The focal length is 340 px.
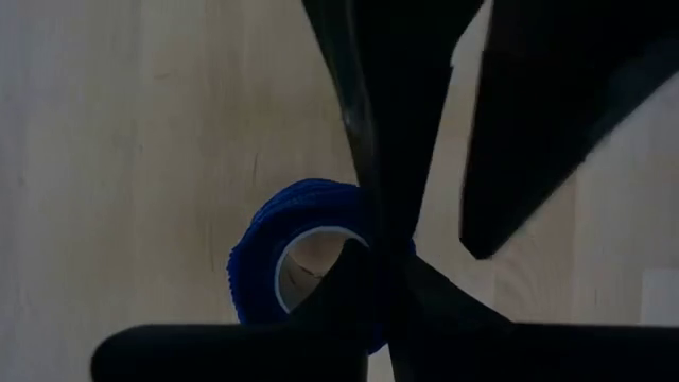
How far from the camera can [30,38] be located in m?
0.143

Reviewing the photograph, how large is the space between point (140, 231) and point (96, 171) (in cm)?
3.2

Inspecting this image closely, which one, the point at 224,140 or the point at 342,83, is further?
the point at 224,140

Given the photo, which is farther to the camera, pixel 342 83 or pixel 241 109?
pixel 241 109

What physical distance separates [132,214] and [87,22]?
84 mm

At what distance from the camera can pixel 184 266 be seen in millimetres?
152

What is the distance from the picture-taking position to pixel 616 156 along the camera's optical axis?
0.596 ft

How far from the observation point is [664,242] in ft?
0.612

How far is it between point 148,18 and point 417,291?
16.0 centimetres

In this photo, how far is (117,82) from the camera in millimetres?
148

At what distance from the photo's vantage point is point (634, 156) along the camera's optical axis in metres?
0.183

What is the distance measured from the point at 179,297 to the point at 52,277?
5.3cm

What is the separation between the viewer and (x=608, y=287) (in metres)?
0.182

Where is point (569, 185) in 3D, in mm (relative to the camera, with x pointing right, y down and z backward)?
(119, -5, -178)

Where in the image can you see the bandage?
[255,264]

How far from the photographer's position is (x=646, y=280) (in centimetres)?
18.5

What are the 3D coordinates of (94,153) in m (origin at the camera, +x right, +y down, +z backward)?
(-0.106, -0.018, -0.147)
